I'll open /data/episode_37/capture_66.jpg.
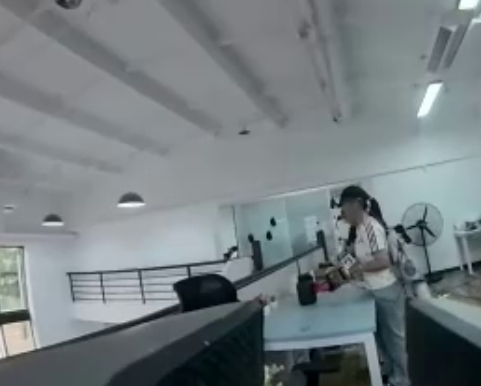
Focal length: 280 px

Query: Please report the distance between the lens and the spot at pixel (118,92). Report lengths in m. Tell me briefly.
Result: Roughly 4.46m from the viewpoint.
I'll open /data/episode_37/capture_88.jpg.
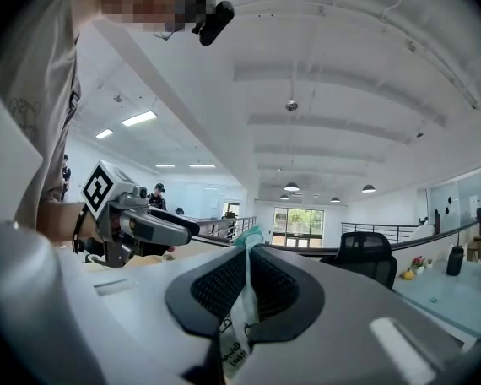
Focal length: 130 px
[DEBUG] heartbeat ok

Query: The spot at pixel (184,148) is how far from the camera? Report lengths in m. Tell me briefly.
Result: I'd say 5.35m.
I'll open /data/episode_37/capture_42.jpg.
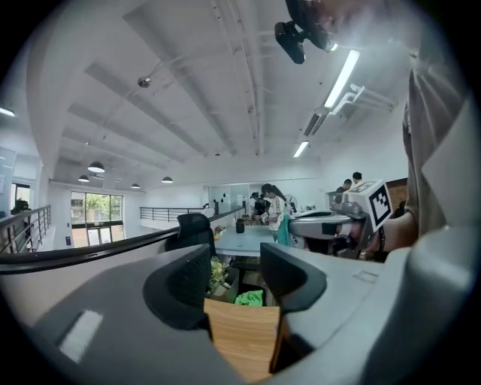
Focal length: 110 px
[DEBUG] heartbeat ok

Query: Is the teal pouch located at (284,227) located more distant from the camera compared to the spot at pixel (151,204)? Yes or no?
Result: No
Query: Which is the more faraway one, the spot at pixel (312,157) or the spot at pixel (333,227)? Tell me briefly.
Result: Probably the spot at pixel (312,157).
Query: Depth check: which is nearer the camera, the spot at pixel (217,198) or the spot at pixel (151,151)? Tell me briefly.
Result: Should be the spot at pixel (151,151).
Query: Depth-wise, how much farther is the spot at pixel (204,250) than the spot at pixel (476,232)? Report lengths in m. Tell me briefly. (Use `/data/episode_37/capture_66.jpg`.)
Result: It's 2.38m deeper.
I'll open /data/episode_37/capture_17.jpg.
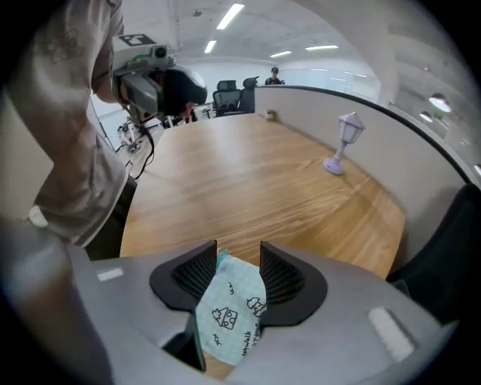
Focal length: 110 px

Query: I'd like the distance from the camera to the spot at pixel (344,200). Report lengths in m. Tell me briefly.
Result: Around 0.23m.
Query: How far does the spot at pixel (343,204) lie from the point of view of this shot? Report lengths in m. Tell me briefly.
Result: 0.22m from the camera.
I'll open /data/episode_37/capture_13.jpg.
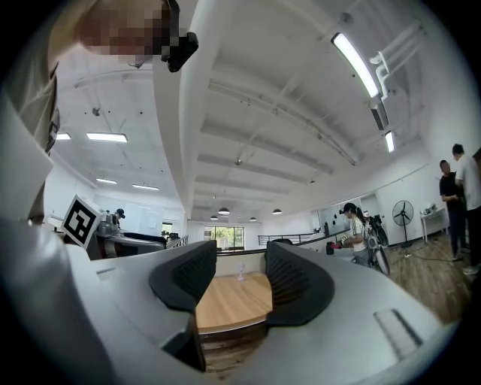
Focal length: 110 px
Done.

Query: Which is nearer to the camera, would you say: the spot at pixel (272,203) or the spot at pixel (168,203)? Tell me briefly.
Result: The nearer one is the spot at pixel (168,203).
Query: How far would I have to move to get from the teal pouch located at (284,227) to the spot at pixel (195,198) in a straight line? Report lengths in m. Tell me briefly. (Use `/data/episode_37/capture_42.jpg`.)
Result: About 5.90m.
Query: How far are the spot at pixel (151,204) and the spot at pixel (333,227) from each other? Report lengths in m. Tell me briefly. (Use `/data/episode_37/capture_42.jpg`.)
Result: Somewhere around 8.24m.
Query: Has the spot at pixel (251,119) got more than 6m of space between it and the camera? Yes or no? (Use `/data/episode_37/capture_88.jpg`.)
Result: No
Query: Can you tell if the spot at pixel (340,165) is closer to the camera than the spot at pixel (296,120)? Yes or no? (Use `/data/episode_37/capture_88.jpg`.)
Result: No
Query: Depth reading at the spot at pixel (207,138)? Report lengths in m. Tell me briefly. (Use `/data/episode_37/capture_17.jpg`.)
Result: Looks like 0.53m.
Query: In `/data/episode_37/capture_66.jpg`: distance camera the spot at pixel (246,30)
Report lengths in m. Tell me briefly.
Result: 3.18m.
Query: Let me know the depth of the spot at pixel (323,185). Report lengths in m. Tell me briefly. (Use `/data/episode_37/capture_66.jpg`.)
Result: Roughly 5.39m from the viewpoint.
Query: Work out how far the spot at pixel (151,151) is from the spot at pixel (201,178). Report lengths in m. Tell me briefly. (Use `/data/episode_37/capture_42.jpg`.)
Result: About 2.78m, straight-line.
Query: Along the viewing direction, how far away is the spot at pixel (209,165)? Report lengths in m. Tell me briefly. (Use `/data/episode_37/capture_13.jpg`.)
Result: The spot at pixel (209,165) sits about 4.32m away.
